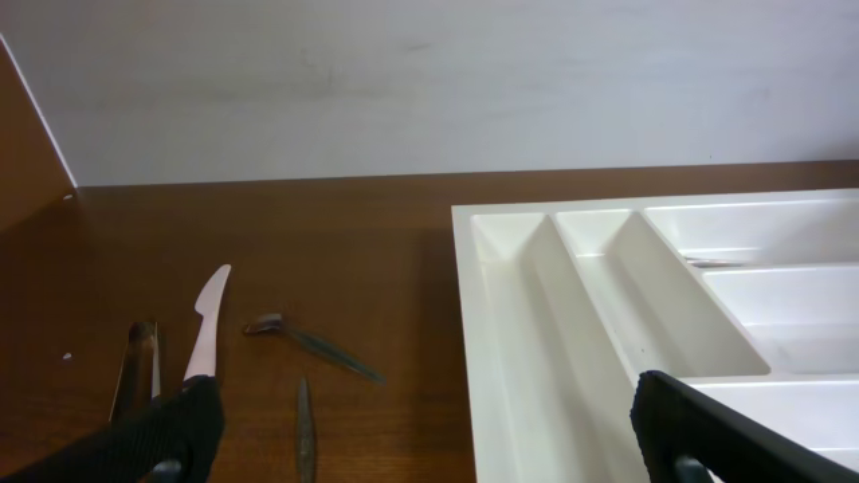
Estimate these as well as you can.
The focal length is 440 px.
For the knife at pixel column 201, row 364, what's the left/right correction for the gripper? No need to be exact. Say it as you would aloud. seventeen centimetres left
For the shiny metal utensil at pixel column 270, row 322, what's the left/right correction for the gripper? No need to be exact. Say it as you would aloud. thirteen centimetres left
distance from camera to the shiny metal utensil at pixel column 270, row 322? No need to be exact. Say it as you would aloud. thirty-six centimetres
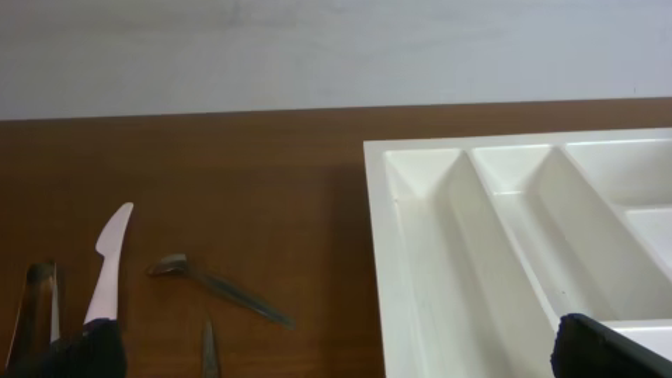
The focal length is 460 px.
For the shiny metal utensil at pixel column 174, row 264, what's the left/right correction for the gripper? No need to be exact. Say it as you would aloud. thirteen centimetres left
distance from camera to the shiny metal utensil at pixel column 174, row 264? No need to be exact. Say it as you would aloud. thirty-six centimetres
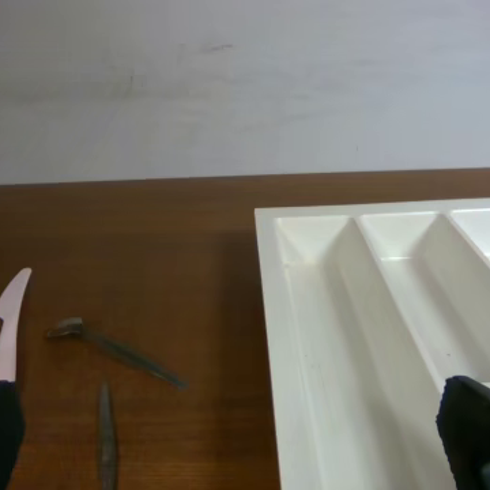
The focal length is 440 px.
For the knife at pixel column 2, row 369, what's the left/right correction for the gripper? No need to be exact. Say it as you would aloud. seventeen centimetres left
distance from camera to the shiny metal utensil at pixel column 71, row 327? No need to be exact. Say it as you would aloud. thirty-six centimetres
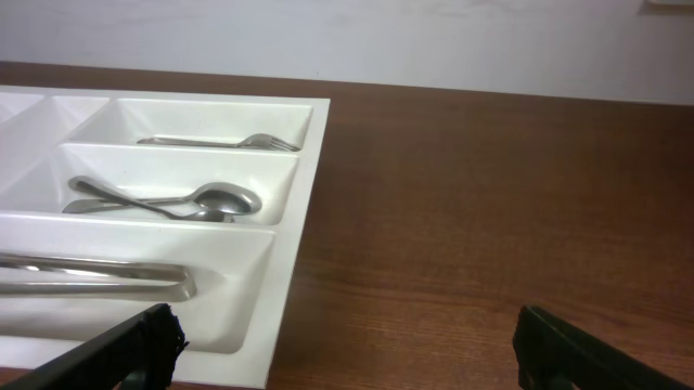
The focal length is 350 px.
For the fork, what's the left/right correction for the gripper? No need to be exact. Say it as you would aloud. ten centimetres left
distance from camera to the small spoon at pixel column 225, row 196? No need to be exact. Say it as you would aloud. thirty-six centimetres
